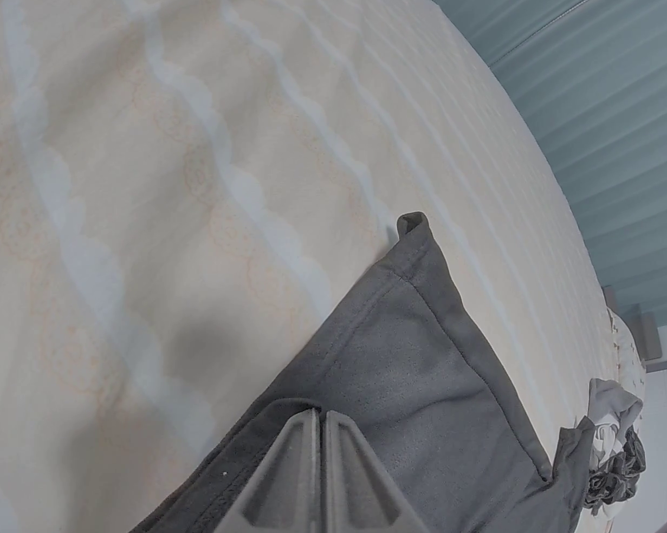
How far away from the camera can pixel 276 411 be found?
0.099 metres

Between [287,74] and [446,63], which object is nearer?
[287,74]

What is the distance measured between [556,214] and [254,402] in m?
0.849

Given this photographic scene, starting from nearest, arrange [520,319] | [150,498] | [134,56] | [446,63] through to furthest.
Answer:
[150,498] → [134,56] → [520,319] → [446,63]

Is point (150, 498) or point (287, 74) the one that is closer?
point (150, 498)

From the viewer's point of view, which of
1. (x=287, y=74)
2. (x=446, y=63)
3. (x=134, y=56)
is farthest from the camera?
(x=446, y=63)

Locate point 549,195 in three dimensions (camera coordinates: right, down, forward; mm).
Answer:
(600, -198, 659)

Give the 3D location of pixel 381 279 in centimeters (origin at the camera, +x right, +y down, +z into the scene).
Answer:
(2.6, 0.7, 15.1)

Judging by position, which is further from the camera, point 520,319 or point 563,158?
point 563,158

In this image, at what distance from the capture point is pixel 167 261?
97mm

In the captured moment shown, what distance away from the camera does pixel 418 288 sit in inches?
6.29

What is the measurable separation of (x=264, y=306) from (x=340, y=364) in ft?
0.144

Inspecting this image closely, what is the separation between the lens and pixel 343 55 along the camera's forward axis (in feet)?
0.737

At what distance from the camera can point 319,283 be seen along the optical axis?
137 mm

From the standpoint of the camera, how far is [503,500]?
0.168m

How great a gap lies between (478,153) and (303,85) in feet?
0.946

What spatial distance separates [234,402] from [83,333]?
0.195 feet

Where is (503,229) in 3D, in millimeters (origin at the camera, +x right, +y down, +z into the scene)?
(210, -46, 318)

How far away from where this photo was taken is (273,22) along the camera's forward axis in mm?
183

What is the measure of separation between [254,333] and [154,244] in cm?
5.3

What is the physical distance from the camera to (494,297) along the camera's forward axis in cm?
25.1

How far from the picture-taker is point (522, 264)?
32.8 centimetres

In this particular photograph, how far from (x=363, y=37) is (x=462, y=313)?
313mm
